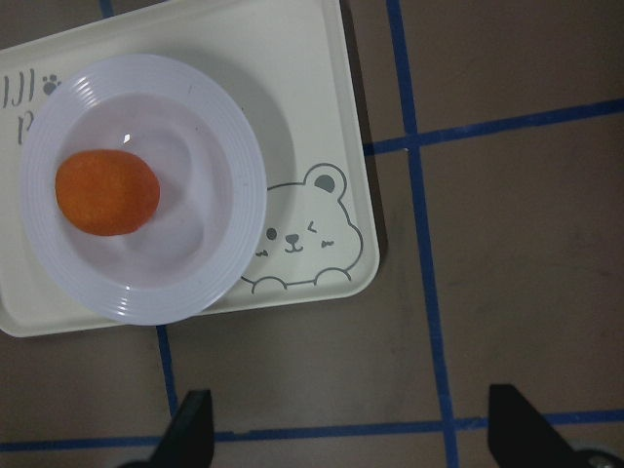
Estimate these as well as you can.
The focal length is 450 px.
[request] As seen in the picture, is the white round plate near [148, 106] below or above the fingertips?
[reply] The white round plate near [148, 106] appears above the fingertips in the picture.
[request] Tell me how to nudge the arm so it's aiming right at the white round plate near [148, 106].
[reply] 14.9 cm left and 13.8 cm up, roughly.
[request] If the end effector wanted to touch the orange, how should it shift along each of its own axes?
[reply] 16.5 cm left, 7.2 cm up and 18.3 cm forward, gripper frame.
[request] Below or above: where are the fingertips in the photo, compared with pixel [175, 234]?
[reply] The fingertips appear below pixel [175, 234] in the photo.
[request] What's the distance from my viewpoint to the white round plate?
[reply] That's 37.4 cm.
